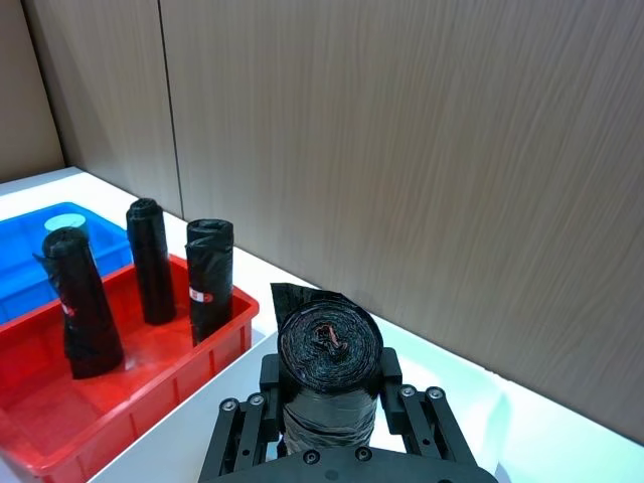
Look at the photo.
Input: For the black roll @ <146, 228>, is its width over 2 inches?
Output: No
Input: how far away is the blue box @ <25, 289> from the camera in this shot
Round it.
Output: 17 inches
